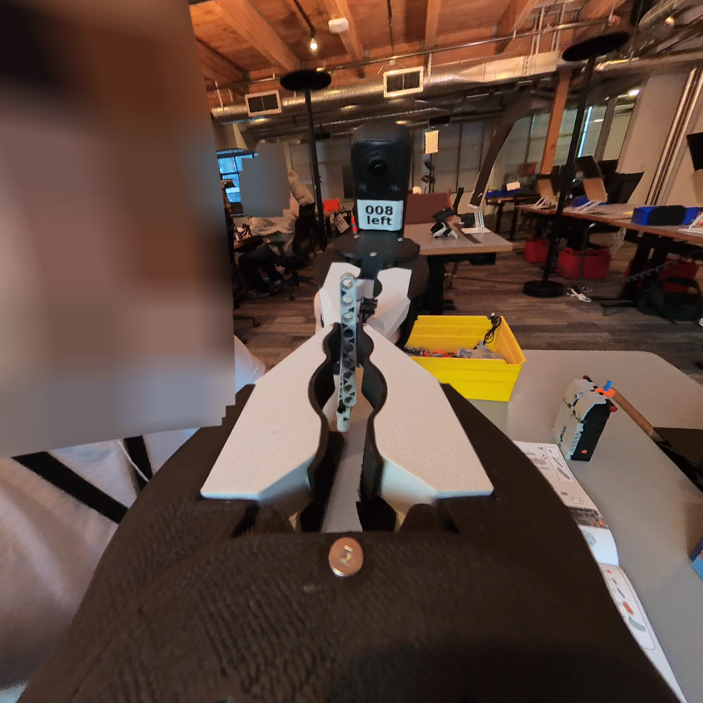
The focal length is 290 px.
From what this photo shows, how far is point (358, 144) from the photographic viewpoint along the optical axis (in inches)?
8.37

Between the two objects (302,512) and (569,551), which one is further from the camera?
(302,512)

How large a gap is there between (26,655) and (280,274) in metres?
3.92

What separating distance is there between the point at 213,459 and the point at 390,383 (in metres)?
0.05

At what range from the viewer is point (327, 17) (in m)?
4.42

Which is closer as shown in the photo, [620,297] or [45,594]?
[45,594]

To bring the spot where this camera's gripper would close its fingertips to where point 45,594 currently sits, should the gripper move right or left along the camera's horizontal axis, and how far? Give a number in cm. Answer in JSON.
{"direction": "left", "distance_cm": 24.6}

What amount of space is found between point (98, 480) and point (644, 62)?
7836 millimetres

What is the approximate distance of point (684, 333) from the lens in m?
2.15

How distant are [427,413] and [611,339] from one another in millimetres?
2802

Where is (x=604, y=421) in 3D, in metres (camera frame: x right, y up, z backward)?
(0.355, -0.098, -0.414)

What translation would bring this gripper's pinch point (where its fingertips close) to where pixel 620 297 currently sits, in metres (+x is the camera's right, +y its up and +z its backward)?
(2.529, 0.491, -2.619)

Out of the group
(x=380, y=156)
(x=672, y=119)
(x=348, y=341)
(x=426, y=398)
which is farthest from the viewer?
(x=672, y=119)

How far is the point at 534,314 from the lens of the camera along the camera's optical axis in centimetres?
266.1

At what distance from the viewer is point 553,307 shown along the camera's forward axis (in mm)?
2771

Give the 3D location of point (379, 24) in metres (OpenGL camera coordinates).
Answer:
(0.443, 5.244, -4.727)

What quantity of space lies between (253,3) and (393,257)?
6118 millimetres

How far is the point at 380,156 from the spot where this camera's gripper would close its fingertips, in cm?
14.7

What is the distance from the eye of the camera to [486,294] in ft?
10.58

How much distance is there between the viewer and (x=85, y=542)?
0.27m

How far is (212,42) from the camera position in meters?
4.76

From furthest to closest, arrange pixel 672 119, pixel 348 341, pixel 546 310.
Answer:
pixel 672 119 > pixel 546 310 > pixel 348 341

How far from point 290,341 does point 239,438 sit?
2.53m

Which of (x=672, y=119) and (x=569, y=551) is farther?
(x=672, y=119)

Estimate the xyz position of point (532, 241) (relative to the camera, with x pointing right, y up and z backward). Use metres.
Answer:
(2.522, 1.536, -4.117)

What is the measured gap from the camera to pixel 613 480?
41.9cm

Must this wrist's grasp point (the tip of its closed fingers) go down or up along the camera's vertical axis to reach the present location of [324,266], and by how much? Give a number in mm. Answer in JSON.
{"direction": "up", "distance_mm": 55}
